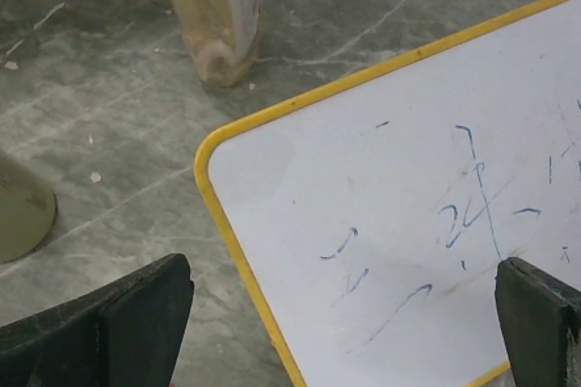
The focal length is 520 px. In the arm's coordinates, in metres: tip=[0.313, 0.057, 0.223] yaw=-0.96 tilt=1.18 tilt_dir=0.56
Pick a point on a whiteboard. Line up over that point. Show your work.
Whiteboard: at (371, 200)
Spot straight below the gripper: (329, 307)
Error right in the picture ≈ 0.020 m
Error up in the picture ≈ 0.053 m
Picture right, in the arm's axes = (cos(yaw), sin(yaw)) = (cos(-0.96), sin(-0.96)) = (0.574, -0.819)
Picture up, in the arm's axes = (-sin(yaw), cos(yaw)) = (0.819, 0.574)
Move = error right × picture right + error up × picture up = 0.020 × (0.574, -0.819) + 0.053 × (0.819, 0.574) = (0.055, 0.014) m
Goal = tip + move = (0.313, 0.057) + (0.055, 0.014) = (0.368, 0.071) m
Length of the move = √(0.055² + 0.014²) = 0.057 m
Lined up before moving (within 0.02 m)? 0.057 ≥ 0.02, so no
